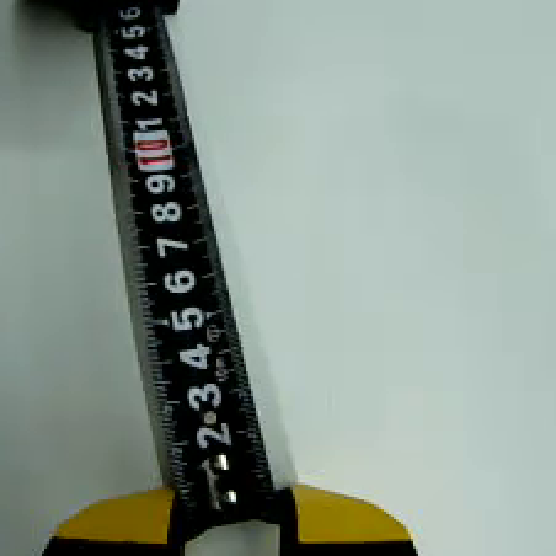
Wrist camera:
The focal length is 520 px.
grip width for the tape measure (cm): 2.2
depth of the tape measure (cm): 11.6
